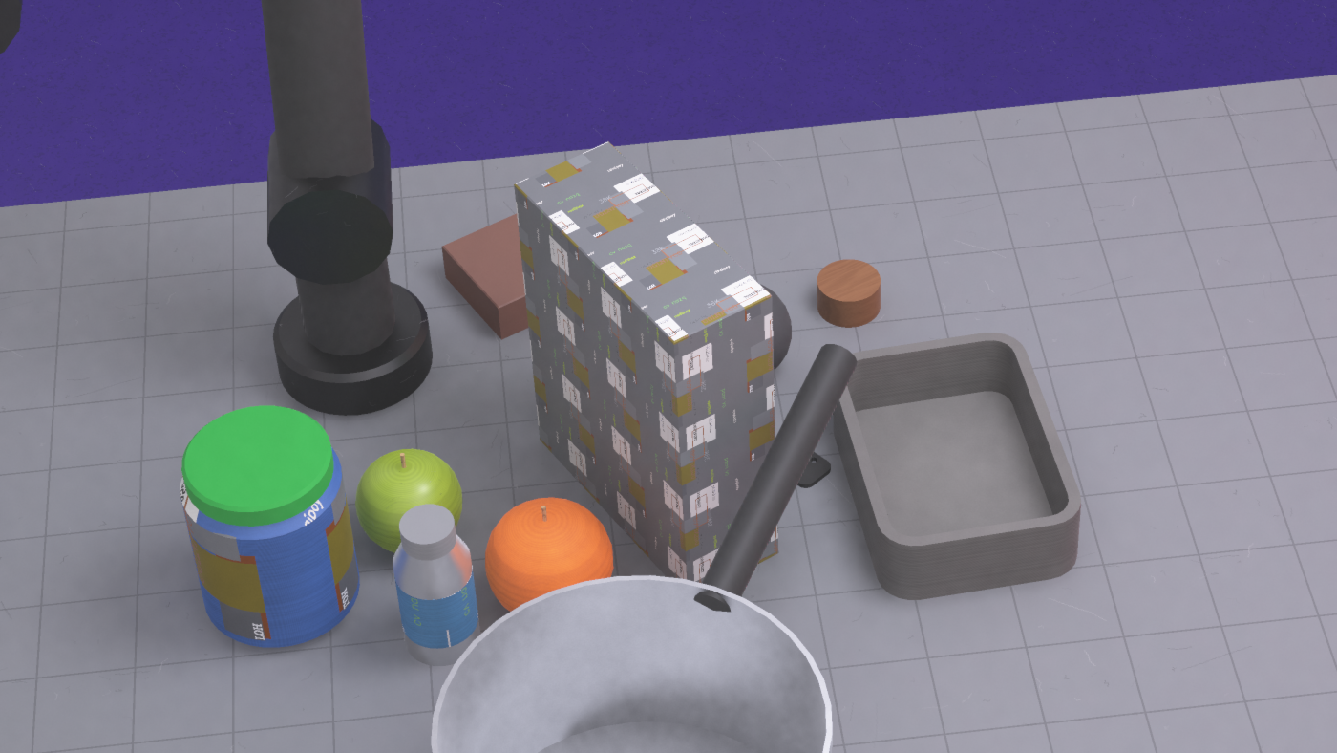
Q1. Tell me the distance from the viewpoint to the jar at (269, 527). Use centimetres.
A1. 165 centimeters

Q2. Which lies at the greater depth: the spot at pixel (714, 35) or the cylinder at (848, 293)?
A2. the spot at pixel (714, 35)

Q3. The spot at pixel (1333, 620) is how far from the cylinder at (848, 293) in centimetres?
A3. 37 centimeters

Q4. Do you think the spot at pixel (990, 47) or the tray at (956, 467) is closer to the camera?
A4. the tray at (956, 467)

Q5. How far away from the viewer does the spot at pixel (1333, 620) sit in centimetres?
A5. 170 centimeters

Q6. distance from camera to the bottle at (435, 587) in centimetres?
A6. 166 centimeters

Q7. Estimate depth: the spot at pixel (1185, 290). Use centimetres.
A7. 190 centimeters

Q8. How far is the spot at pixel (413, 307) from me, looking through this camera in centimetres?
A8. 186 centimeters

